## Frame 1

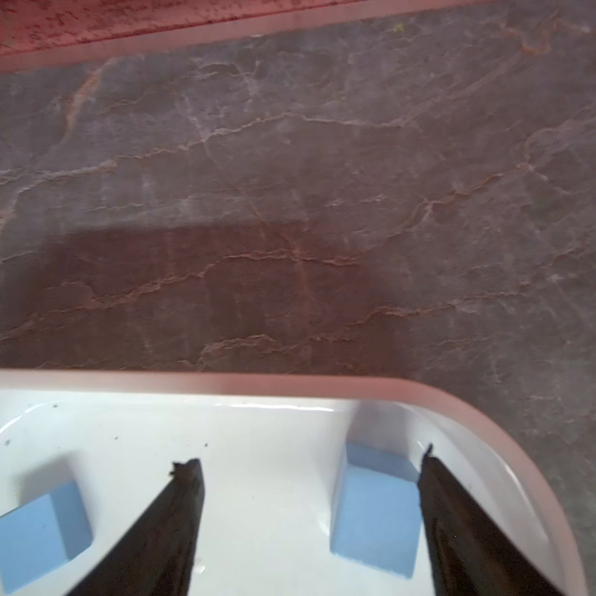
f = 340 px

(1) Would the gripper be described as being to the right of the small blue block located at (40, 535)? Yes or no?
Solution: yes
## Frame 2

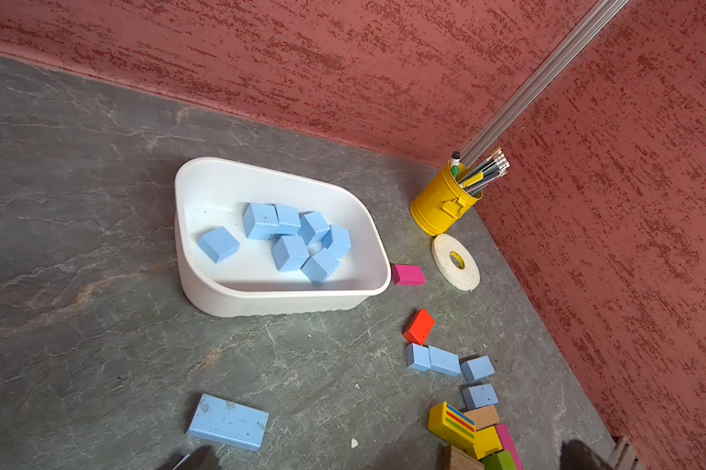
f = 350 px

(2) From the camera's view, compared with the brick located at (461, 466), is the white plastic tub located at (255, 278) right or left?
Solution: left
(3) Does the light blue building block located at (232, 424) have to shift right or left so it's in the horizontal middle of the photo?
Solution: right
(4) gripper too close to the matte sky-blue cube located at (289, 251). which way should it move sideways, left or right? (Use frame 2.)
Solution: right
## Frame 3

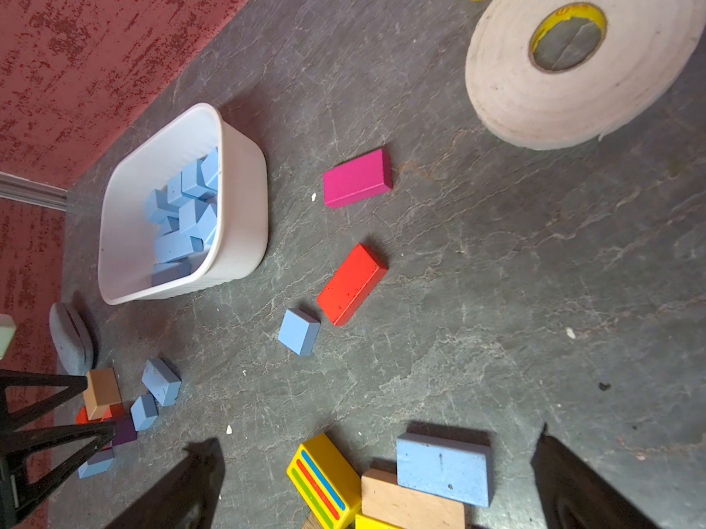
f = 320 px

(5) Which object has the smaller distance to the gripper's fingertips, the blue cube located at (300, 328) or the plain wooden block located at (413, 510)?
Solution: the plain wooden block
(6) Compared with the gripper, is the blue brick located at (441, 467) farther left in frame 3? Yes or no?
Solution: no
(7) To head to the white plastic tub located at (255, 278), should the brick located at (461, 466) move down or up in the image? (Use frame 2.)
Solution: up
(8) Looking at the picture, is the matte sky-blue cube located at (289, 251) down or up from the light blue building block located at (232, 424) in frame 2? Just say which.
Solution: up
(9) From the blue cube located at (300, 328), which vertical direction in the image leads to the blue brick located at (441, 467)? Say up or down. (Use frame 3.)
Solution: down
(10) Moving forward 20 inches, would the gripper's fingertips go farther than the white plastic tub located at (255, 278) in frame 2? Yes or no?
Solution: yes
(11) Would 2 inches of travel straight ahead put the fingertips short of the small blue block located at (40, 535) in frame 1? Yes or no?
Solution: no
